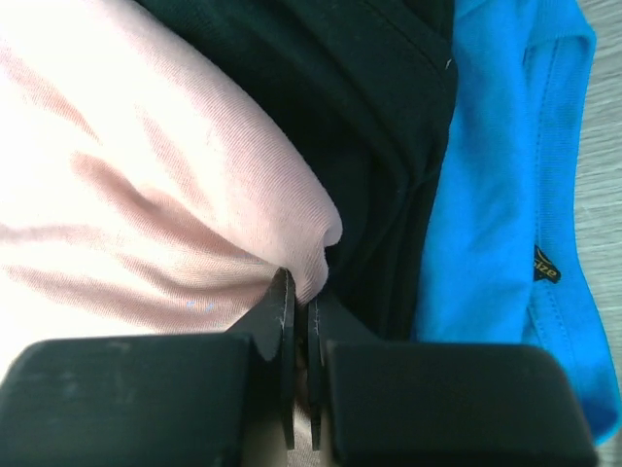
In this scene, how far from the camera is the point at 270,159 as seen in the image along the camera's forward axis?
0.109 metres

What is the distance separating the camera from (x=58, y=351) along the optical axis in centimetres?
3.4

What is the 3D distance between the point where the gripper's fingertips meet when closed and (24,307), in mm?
116

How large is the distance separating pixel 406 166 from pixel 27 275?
0.501ft

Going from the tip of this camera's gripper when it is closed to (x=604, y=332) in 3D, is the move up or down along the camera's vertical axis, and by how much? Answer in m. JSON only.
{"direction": "down", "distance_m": 0.021}

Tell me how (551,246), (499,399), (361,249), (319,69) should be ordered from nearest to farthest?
(499,399) < (319,69) < (361,249) < (551,246)

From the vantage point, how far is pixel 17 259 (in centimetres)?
15.3

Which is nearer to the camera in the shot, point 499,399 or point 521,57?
point 499,399

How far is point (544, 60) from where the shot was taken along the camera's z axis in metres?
0.131

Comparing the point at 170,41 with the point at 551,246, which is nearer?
the point at 170,41

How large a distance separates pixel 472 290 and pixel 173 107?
0.117 meters

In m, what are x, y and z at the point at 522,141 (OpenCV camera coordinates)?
(0.070, -0.031, 0.126)

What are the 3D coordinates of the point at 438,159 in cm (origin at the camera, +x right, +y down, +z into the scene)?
(3.9, -2.3, 11.8)

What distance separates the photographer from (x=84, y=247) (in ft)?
0.477

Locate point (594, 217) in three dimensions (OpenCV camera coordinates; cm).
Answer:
(10.8, -0.6, 14.4)

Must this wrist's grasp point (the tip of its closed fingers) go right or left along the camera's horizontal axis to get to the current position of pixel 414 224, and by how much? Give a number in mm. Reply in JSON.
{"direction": "right", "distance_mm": 38}

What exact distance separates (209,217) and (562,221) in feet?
0.427

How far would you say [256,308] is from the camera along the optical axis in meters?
0.100

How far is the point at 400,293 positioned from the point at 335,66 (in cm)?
7.8

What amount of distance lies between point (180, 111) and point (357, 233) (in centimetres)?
6.5

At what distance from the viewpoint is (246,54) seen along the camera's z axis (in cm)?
11.3

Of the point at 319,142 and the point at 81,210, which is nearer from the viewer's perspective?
the point at 319,142

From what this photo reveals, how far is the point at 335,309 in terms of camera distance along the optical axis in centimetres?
10.1

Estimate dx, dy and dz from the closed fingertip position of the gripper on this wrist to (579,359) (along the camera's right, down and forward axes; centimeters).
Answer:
(11.0, 3.3, 0.1)

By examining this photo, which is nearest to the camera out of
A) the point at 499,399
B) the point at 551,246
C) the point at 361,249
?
the point at 499,399

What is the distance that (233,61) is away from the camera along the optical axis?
0.381ft

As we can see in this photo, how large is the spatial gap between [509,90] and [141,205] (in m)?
0.131
